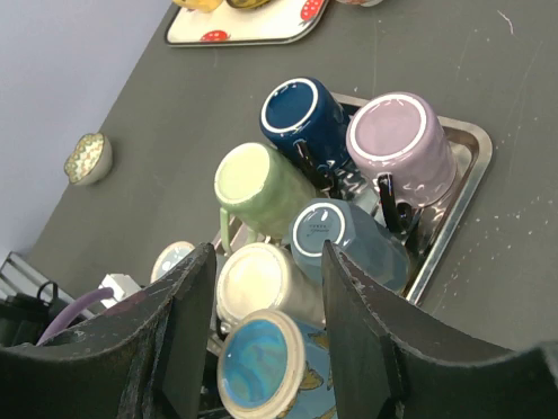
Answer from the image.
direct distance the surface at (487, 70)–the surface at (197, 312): 46.1cm
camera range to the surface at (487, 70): 46.2cm
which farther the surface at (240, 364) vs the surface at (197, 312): the surface at (240, 364)
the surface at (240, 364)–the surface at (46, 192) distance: 66.7cm
